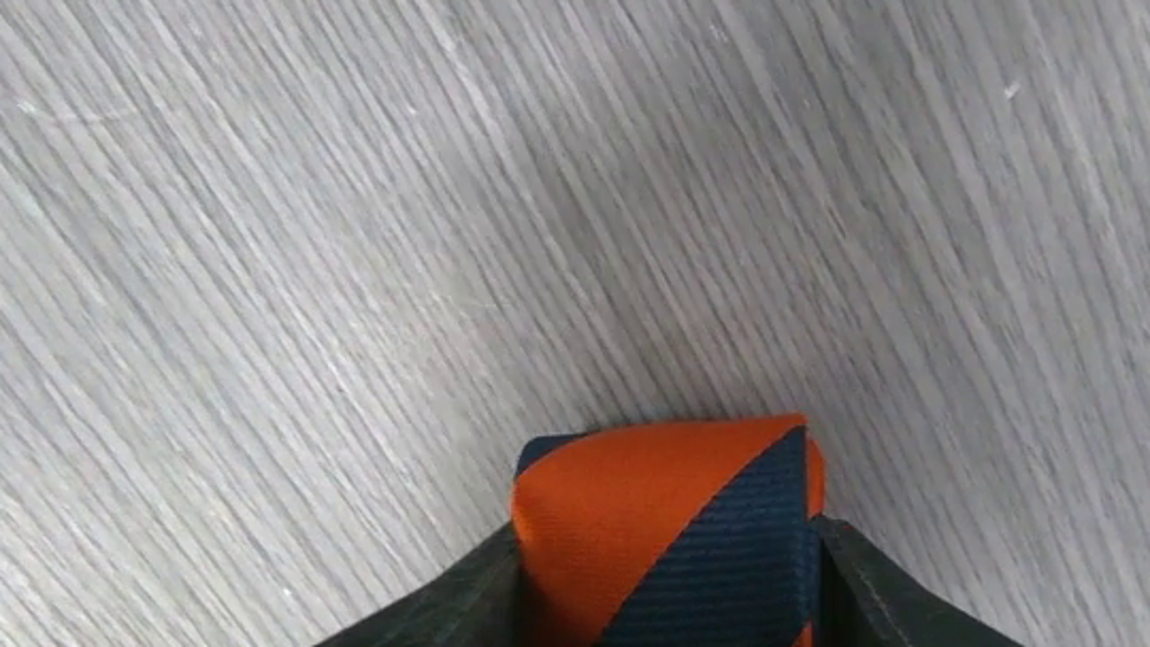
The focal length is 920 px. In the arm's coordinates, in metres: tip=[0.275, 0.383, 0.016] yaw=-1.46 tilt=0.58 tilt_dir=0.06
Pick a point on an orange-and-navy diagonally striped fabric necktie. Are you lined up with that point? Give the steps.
Orange-and-navy diagonally striped fabric necktie: pixel (661, 507)
Going straight down, the gripper lands at: (676, 530)
Offset right in the picture ≈ -0.002 m
Offset up in the picture ≈ 0.015 m
Picture right, in the arm's axes = (cos(yaw), sin(yaw)) = (cos(-1.46), sin(-1.46)) = (0.111, -0.994)
Picture up, in the arm's axes = (-sin(yaw), cos(yaw)) = (0.994, 0.111)
Move = offset right · picture right + offset up · picture up = -0.002 · (0.111, -0.994) + 0.015 · (0.994, 0.111) = (0.015, 0.004) m
Goal = tip + move = (0.275, 0.383) + (0.015, 0.004) = (0.290, 0.387) m
Distance to move = √(0.015² + 0.004²) = 0.016 m
Lined up (within 0.02 m)? 0.016 < 0.02, so yes
